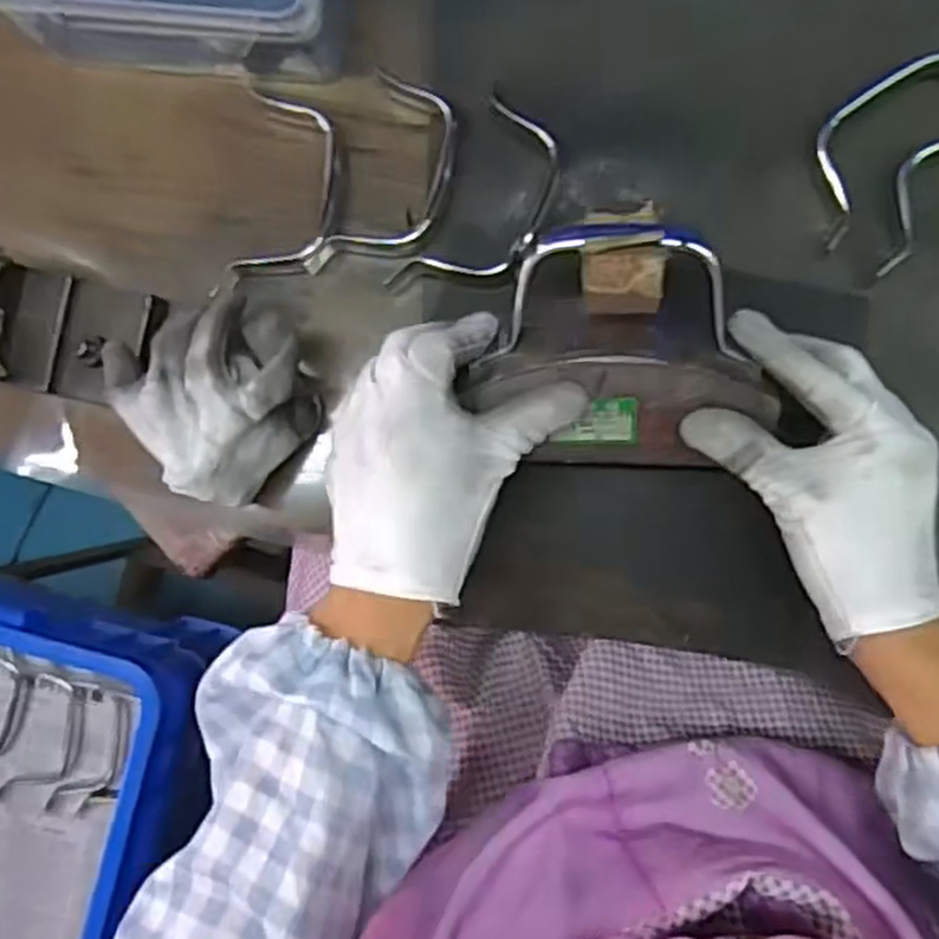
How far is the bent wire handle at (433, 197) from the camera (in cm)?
44.7
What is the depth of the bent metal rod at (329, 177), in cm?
45.0
